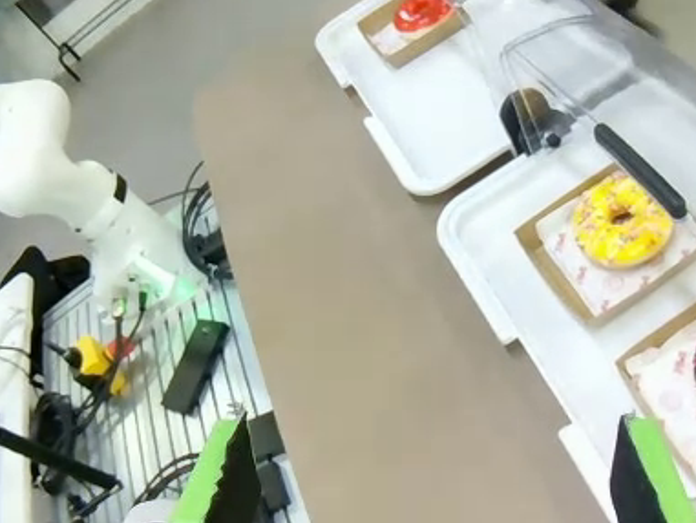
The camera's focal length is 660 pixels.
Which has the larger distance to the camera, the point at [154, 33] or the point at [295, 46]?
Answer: the point at [154, 33]
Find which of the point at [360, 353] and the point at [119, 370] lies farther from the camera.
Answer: The point at [119, 370] sits farther back.
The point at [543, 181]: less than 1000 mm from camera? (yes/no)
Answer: Yes.
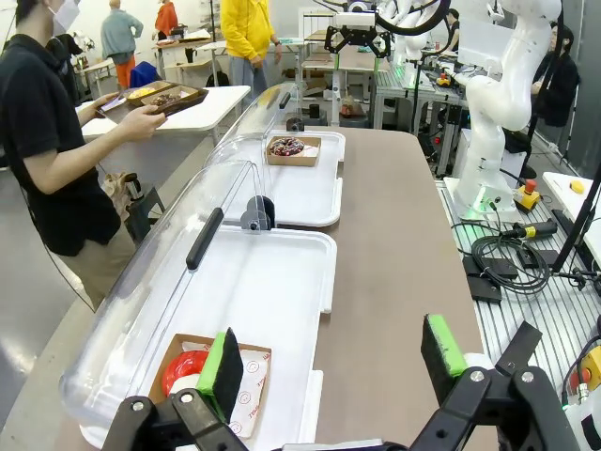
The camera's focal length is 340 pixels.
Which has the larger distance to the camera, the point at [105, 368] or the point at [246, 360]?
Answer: the point at [246, 360]
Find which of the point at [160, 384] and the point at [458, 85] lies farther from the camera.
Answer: The point at [458, 85] sits farther back.
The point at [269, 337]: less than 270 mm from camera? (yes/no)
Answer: No.
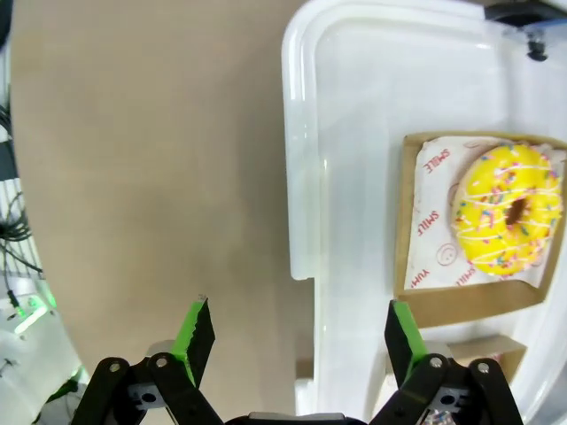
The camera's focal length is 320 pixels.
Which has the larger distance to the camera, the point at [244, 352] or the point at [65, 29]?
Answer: the point at [244, 352]
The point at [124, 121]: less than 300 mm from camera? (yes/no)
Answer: Yes.
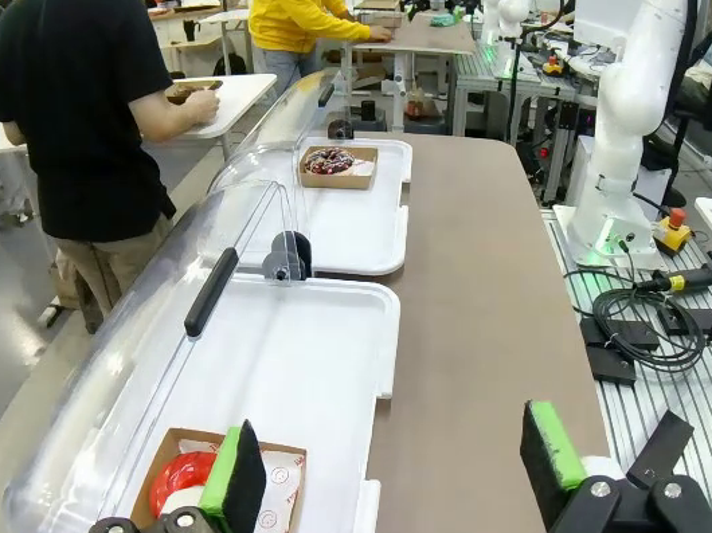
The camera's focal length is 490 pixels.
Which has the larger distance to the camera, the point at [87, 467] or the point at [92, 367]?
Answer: the point at [92, 367]
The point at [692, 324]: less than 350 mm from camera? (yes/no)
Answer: No.
